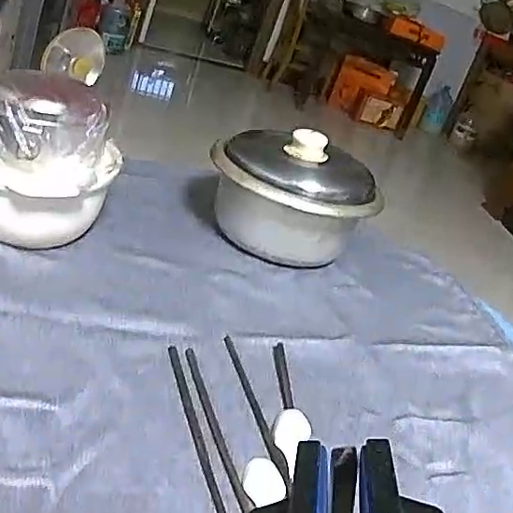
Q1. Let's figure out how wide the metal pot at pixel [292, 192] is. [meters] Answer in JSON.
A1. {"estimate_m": 0.199}

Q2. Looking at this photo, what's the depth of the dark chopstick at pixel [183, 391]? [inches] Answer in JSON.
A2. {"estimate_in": 17.6}

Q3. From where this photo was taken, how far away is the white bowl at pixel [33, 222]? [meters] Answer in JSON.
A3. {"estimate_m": 0.496}

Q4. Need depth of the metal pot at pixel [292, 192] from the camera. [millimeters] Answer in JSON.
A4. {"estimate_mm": 623}

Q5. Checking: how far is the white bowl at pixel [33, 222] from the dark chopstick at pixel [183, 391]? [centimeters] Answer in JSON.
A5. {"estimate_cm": 23.2}

